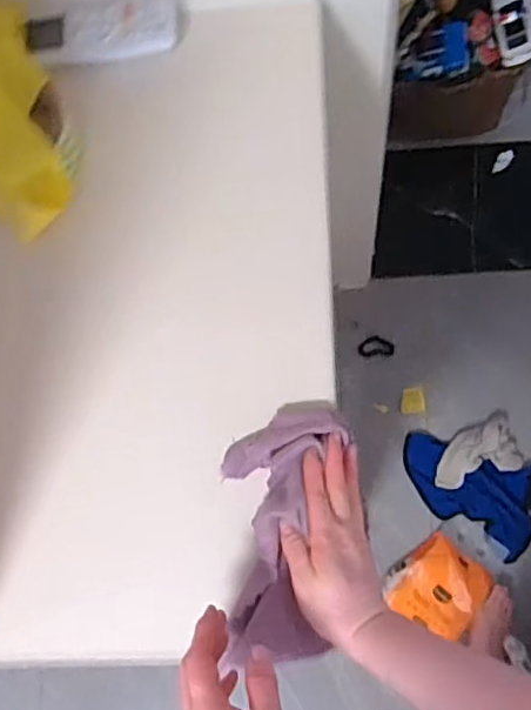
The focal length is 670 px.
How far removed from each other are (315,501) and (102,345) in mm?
280

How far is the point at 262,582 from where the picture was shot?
1.728ft

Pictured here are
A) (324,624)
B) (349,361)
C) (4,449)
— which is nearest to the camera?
(324,624)

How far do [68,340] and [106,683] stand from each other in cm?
94.1

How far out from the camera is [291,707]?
127.5cm

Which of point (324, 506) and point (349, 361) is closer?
point (324, 506)

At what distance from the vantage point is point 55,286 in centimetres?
66.3

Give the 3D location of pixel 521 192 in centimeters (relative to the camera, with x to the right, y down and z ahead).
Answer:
(56.6, -34.1, 150.5)

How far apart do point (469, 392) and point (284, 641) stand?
0.987 meters

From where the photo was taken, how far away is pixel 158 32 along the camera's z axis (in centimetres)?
65.1

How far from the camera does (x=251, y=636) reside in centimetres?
52.8

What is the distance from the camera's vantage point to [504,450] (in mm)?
1299

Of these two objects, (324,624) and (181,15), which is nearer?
(324,624)

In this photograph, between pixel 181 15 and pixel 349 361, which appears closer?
pixel 181 15

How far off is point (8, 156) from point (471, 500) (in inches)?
40.93

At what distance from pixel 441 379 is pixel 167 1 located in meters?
0.958

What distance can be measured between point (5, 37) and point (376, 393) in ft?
3.213

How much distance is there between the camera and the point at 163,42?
652 mm

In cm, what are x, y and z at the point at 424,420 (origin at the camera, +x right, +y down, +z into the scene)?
(34.1, 15.0, 139.6)

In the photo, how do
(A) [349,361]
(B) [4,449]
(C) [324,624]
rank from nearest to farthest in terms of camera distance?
(C) [324,624], (B) [4,449], (A) [349,361]

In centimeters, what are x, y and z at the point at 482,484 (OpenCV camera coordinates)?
(43.8, 27.0, 129.7)

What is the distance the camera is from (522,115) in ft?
5.812

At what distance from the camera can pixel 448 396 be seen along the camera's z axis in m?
1.404
